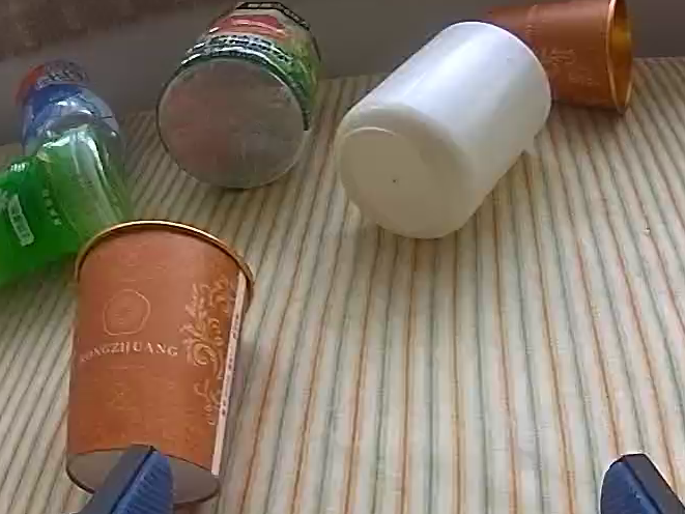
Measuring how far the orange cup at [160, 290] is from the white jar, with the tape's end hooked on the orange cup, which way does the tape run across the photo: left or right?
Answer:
right
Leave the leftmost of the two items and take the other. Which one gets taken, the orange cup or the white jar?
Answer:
the white jar
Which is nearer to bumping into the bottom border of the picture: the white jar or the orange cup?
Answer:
the orange cup
